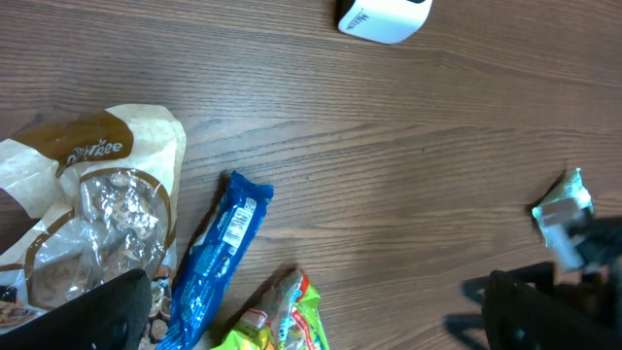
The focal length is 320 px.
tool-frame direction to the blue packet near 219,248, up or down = down
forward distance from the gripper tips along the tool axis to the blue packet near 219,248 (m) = 0.162
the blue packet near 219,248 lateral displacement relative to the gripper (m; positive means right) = -0.086
